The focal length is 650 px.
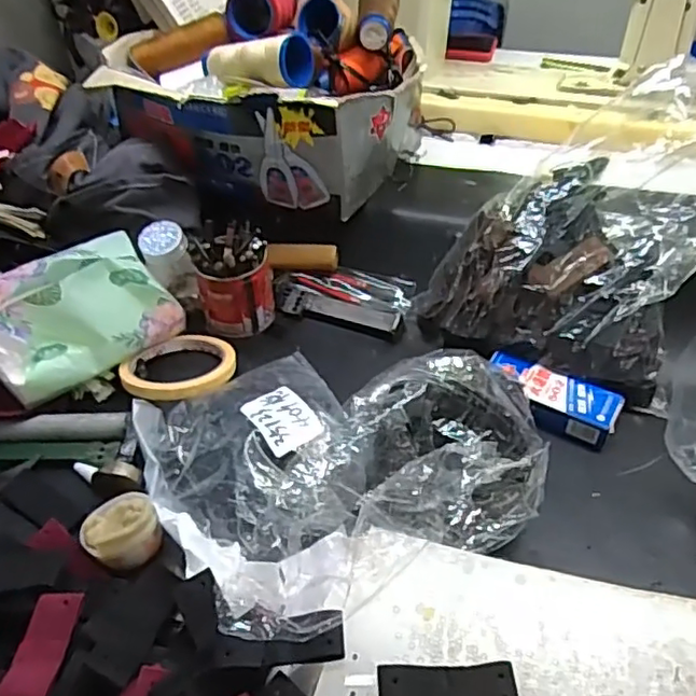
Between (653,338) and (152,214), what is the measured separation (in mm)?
434

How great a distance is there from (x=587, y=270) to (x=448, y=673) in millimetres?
320

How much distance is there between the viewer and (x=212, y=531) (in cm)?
40.4

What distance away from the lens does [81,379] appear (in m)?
0.517

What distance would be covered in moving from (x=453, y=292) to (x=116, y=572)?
1.101 ft

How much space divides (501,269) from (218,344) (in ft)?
0.816

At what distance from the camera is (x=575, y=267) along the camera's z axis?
0.504 m

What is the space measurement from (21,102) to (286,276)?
0.315 m

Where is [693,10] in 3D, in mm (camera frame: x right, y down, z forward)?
(371, -363, 693)

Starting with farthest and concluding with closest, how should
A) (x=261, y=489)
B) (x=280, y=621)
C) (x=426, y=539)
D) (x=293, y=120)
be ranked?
(x=293, y=120), (x=261, y=489), (x=426, y=539), (x=280, y=621)

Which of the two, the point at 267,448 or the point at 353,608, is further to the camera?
the point at 267,448

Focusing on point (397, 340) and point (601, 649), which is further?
point (397, 340)

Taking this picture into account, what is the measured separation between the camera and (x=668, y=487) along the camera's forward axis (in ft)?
1.518

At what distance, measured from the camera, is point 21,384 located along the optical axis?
0.483 meters

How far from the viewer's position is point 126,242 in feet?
1.814

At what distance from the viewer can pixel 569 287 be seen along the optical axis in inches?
19.86

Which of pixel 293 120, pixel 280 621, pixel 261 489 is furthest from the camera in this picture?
pixel 293 120

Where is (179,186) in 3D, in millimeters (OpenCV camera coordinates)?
(-153, -146, 585)

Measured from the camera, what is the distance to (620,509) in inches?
17.69

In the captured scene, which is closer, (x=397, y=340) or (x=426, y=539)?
(x=426, y=539)

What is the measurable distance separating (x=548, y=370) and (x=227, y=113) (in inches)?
13.46

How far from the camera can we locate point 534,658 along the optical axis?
329mm

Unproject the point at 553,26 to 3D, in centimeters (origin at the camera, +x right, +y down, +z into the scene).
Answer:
(58.0, -90.9, 182.5)
